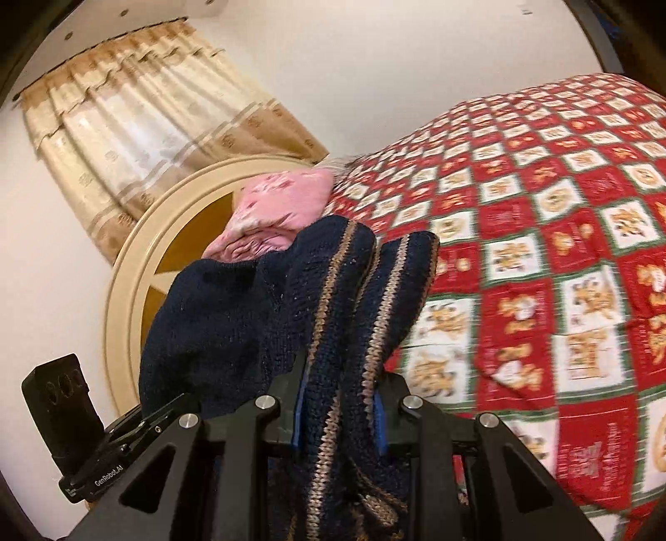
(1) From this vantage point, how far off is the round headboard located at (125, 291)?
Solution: The depth is 76.7 centimeters.
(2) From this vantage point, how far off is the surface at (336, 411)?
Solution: The depth is 8.3 centimeters.
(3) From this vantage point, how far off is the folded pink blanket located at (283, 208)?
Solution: The depth is 85.8 centimeters.
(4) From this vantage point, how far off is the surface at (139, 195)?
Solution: The depth is 85.4 centimeters.
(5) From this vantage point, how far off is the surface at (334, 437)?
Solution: The depth is 7.8 centimeters.
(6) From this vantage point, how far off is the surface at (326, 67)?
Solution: The depth is 134.3 centimeters.
